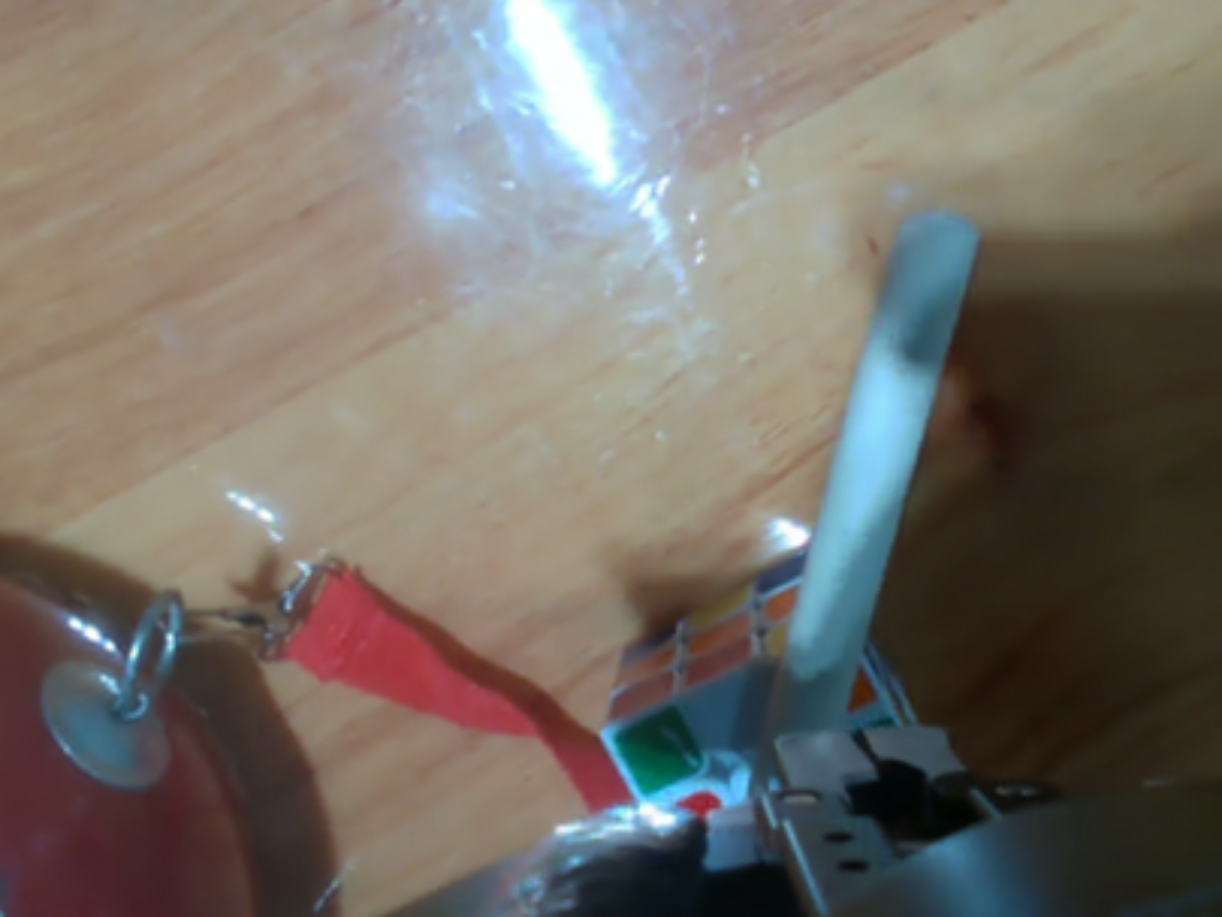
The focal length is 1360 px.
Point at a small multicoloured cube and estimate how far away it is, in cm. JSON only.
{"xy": [701, 668], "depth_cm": 28.0}
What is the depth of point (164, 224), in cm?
31.3
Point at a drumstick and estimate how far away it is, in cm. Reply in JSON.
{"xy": [900, 363], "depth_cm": 24.1}
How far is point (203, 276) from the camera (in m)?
0.315
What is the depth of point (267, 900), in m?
0.346
